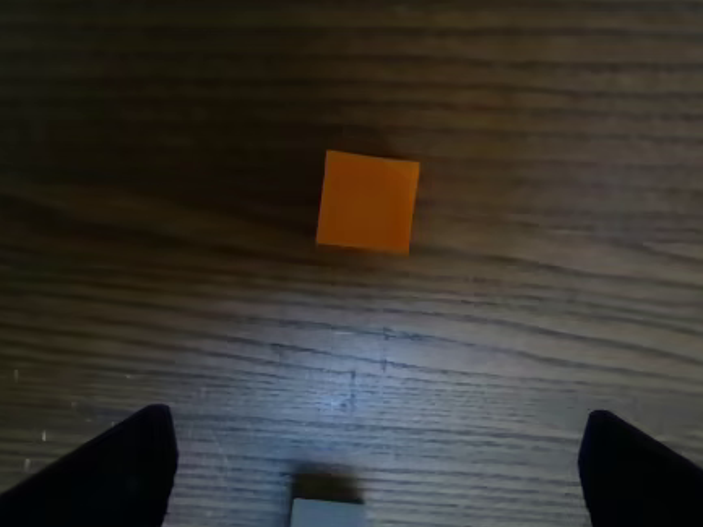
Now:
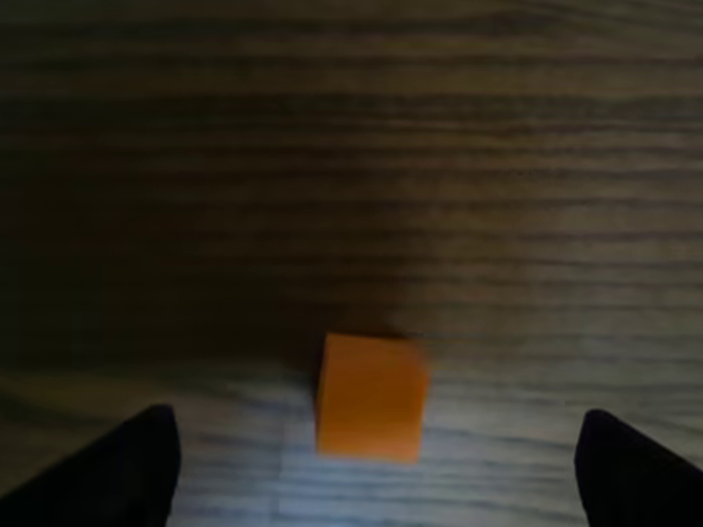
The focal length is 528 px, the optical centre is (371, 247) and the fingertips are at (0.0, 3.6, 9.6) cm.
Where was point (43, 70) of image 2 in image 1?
out of view
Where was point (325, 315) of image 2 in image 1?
[326, 137]
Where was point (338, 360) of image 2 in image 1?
[336, 167]
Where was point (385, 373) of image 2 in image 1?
[378, 171]
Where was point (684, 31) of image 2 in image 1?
out of view
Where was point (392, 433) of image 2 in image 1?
[384, 227]
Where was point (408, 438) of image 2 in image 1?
[399, 224]
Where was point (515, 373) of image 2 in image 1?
[503, 197]
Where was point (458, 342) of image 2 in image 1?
[451, 163]
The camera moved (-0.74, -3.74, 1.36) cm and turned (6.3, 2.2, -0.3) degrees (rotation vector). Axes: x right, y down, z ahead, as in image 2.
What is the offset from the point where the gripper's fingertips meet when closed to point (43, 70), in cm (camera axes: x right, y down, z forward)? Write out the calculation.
Match in image 1: out of view, so can't triangulate
Estimated depth ≈ 14.7 cm
Right of the camera = (x - centre x) · depth / focal length = (43 - 371) · 14.7 / 528 = -9.1 cm
Down from the camera = (y - centre y) · depth / focal length = (70 - 247) · 14.7 / 528 = -4.9 cm
Offset = (right, down, depth) - fingertips = (-9.1, -4.9, 14.7) - (0.0, 3.6, 9.6) = (-9.1, -8.5, 5.1) cm
Would closing now pinch that exact spot? no
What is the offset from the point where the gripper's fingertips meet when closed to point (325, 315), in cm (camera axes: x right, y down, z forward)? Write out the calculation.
Match in image 1: (326, 137)
Lens distortion: small
Corrected for the turn = (326, 137) rotated by (-6.3, -2.2, 0.3) degrees = (307, 196)
Shift in y = 196 - 315 = -119 px
Pixels from centre = 196 - 247 = -51 px
Depth = (focal length · move down - pixels from centre · move ahead) / shift = (528 · (-3.74) - (-51) · 1.36) / (-119) = (-1974.72 - (-69.36)) / (-119) = -1905.36 / (-119) = 16.0 cm
Right of the camera = (x - centre x) · depth / focal length = (325 - 371) · 16.0 / 528 = -1.4 cm
Down from the camera = (y - centre y) · depth / focal length = (315 - 247) · 16.0 / 528 = 2.1 cm
Offset = (right, down, depth) - fingertips = (-1.4, 2.1, 16.0) - (0.0, 3.6, 9.6) = (-1.4, -1.5, 6.4) cm
Would closing now pinch that exact spot? no
